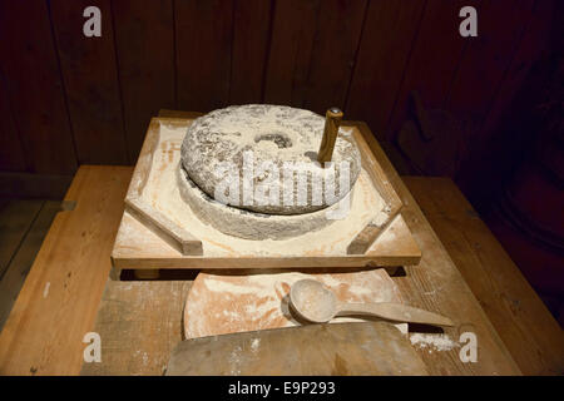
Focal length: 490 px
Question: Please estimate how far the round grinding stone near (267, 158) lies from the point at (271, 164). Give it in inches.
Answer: approximately 1.0 in

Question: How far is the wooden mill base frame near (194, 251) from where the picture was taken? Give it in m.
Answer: approximately 0.992 m

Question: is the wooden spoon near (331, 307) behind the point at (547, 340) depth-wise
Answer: nope

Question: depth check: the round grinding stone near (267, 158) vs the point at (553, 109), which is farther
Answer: the point at (553, 109)

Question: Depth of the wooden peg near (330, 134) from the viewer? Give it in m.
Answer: approximately 1.022 m

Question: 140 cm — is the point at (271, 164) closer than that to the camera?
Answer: yep

